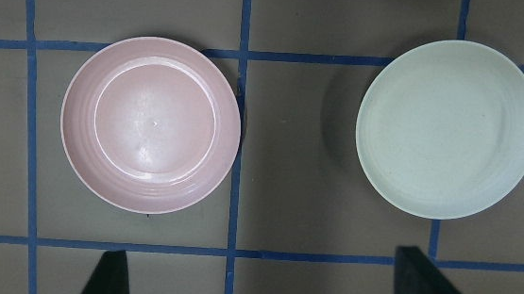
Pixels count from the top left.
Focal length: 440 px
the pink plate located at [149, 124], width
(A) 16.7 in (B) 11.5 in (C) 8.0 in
C
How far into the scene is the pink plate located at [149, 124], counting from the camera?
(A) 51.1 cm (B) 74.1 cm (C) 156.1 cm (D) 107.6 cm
A
